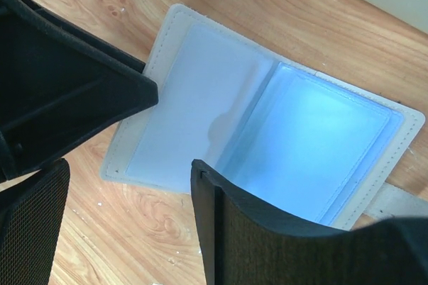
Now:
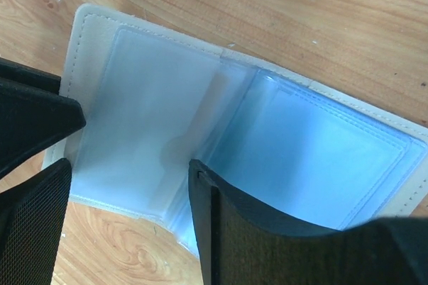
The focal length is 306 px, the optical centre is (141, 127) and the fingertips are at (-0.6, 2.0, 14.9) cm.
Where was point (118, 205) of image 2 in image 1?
[151, 182]
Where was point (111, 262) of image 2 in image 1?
[139, 229]
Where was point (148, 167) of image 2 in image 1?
[192, 143]
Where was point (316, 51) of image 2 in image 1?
[324, 70]
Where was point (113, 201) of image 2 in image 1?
[148, 179]
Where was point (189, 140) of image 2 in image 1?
[231, 116]
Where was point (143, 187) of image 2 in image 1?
[181, 162]
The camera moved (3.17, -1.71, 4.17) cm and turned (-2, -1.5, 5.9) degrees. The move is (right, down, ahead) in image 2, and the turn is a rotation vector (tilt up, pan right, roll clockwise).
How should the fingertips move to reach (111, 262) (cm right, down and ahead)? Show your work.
Same point in image 1: (139, 229)
Lens distortion: small
Corrected for the turn = (139, 229) rotated by (2, 1.5, -5.9) degrees = (157, 217)
Disparity in x = 157 − 111 = 46 px
Pixels from centre = 157 − 141 = 16 px
Depth = (focal length × move right − pixels from centre × move ahead) / disparity = (306 × 3.17 − 16 × 4.17) / 46 = (970.02 − 66.72) / 46 = 903.3 / 46 = 19.6 cm
Right of the camera = (x − centre x) × depth / focal length = (111 − 141) × 19.6 / 306 = -1.9 cm
Down from the camera = (y − centre y) × depth / focal length = (262 − 127) × 19.6 / 306 = 8.6 cm
From the fingertips = (right, down, depth) − fingertips = (-1.9, 8.6, 19.6) − (-0.6, 2.0, 14.9) = (-1.3, 6.6, 4.7) cm
Between the fingers? no
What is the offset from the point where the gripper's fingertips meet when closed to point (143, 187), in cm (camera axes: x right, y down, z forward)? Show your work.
Same point in image 1: (181, 162)
Lens distortion: small
Corrected for the turn = (181, 162) rotated by (2, 1.5, -5.9) degrees = (192, 147)
Disparity in x = 192 − 143 = 49 px
Pixels from centre = 192 − 141 = 51 px
Depth = (focal length × move right − pixels from centre × move ahead) / disparity = (306 × 3.17 − 51 × 4.17) / 49 = (970.02 − 212.67) / 49 = 757.35 / 49 = 15.5 cm
Right of the camera = (x − centre x) × depth / focal length = (143 − 141) × 15.5 / 306 = 0.1 cm
Down from the camera = (y − centre y) × depth / focal length = (187 − 127) × 15.5 / 306 = 3.0 cm
From the fingertips = (right, down, depth) − fingertips = (0.1, 3.0, 15.5) − (-0.6, 2.0, 14.9) = (0.7, 1.0, 0.6) cm
Between the fingers? maybe
